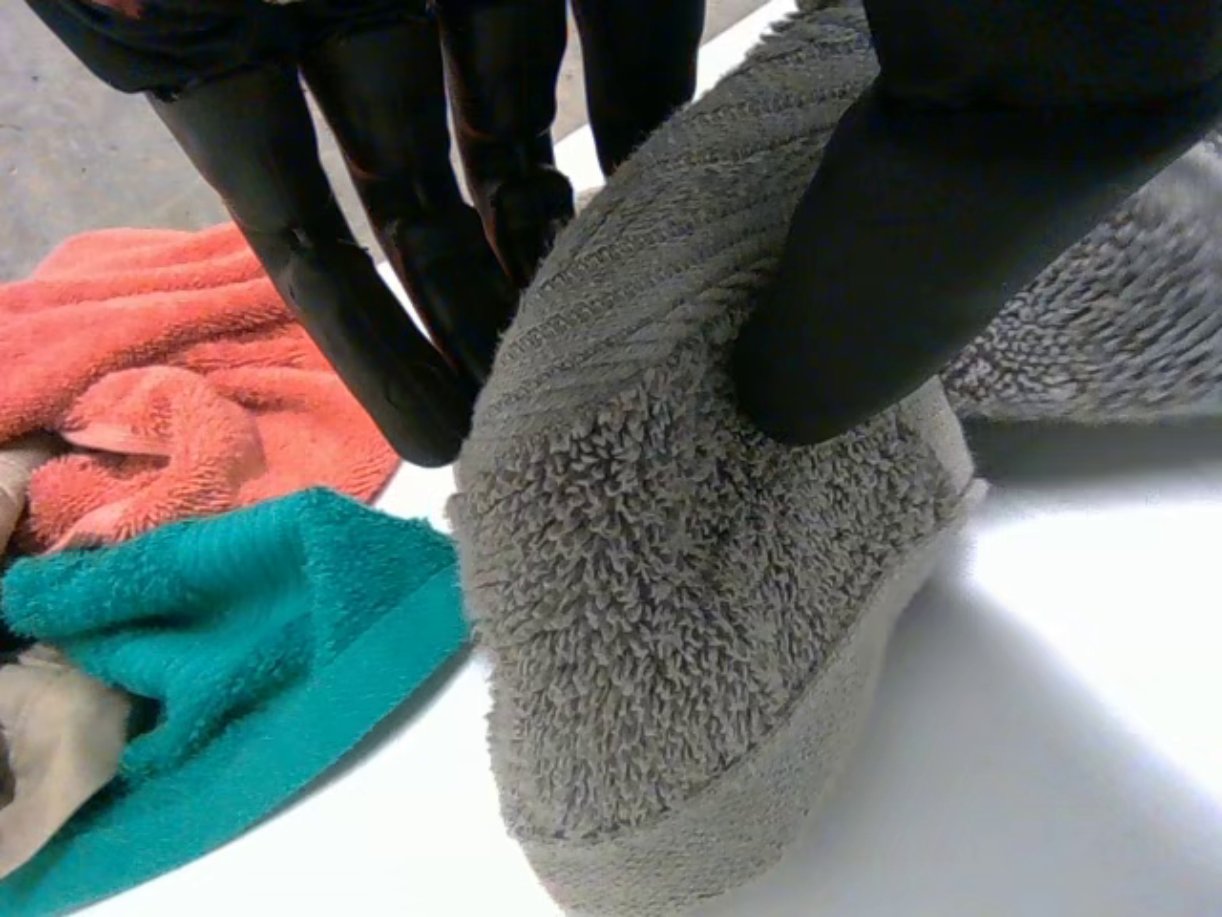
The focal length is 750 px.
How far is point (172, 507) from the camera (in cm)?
22.3
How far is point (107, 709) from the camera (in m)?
0.219
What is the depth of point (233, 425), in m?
0.254
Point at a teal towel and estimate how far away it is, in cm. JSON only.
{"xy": [212, 631], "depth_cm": 21.7}
